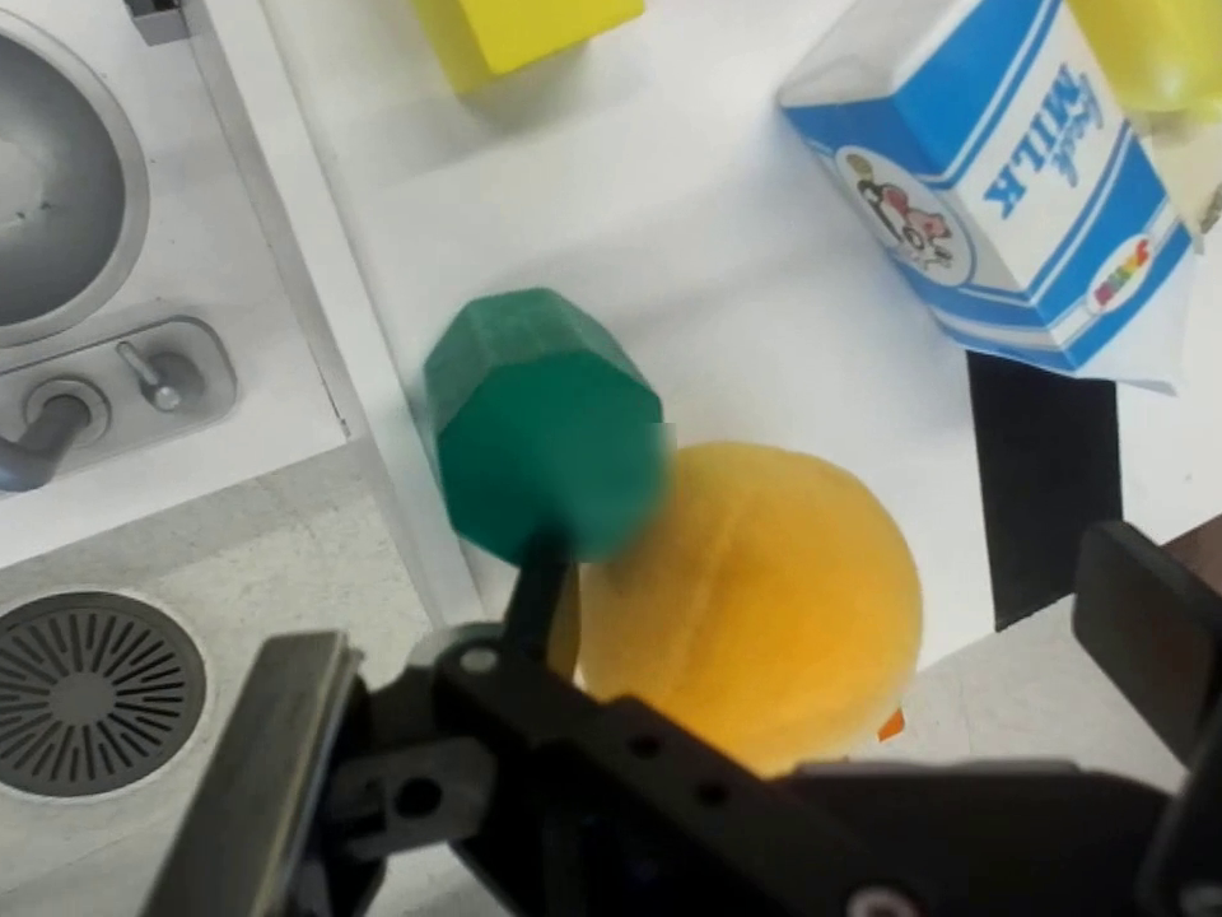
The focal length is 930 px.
How far should the jaws open to grab the green block near (541, 399)? In centimetres, please. Return JSON. Answer: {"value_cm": 3.6}
